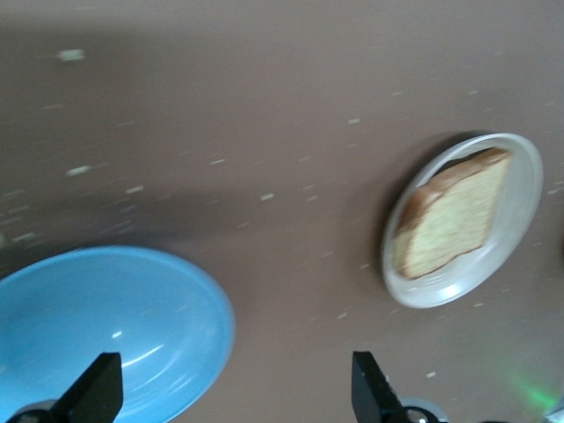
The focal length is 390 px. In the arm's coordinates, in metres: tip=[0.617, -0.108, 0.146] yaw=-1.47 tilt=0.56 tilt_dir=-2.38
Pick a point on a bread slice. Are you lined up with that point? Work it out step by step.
Bread slice: at (448, 213)
Spot straight below the gripper: (173, 203)
Error right in the picture ≈ 0.237 m
Error up in the picture ≈ -0.043 m
Picture right, in the arm's axes = (cos(yaw), sin(yaw)) = (cos(-1.47), sin(-1.47)) = (0.101, -0.995)
Picture up, in the arm's axes = (-sin(yaw), cos(yaw)) = (0.995, 0.101)
Move = error right × picture right + error up × picture up = 0.237 × (0.101, -0.995) + (-0.043) × (0.995, 0.101) = (-0.019, -0.240) m
Goal = tip + move = (0.617, -0.108) + (-0.019, -0.240) = (0.598, -0.348) m
Distance to move = √((-0.019)² + (-0.240)²) = 0.241 m
Lined up (within 0.02 m)? 0.241 ≥ 0.02, so no
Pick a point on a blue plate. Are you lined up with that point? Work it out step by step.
Blue plate: at (19, 344)
Spot straight below the gripper: (173, 203)
Error right in the picture ≈ -0.126 m
Error up in the picture ≈ -0.086 m
Picture right, in the arm's axes = (cos(yaw), sin(yaw)) = (cos(-1.47), sin(-1.47)) = (0.101, -0.995)
Picture up, in the arm's axes = (-sin(yaw), cos(yaw)) = (0.995, 0.101)
Move = error right × picture right + error up × picture up = -0.126 × (0.101, -0.995) + (-0.086) × (0.995, 0.101) = (-0.098, 0.117) m
Goal = tip + move = (0.617, -0.108) + (-0.098, 0.117) = (0.519, 0.009) m
Distance to move = √((-0.098)² + 0.117²) = 0.153 m
Lined up (within 0.02 m)? 0.153 ≥ 0.02, so no
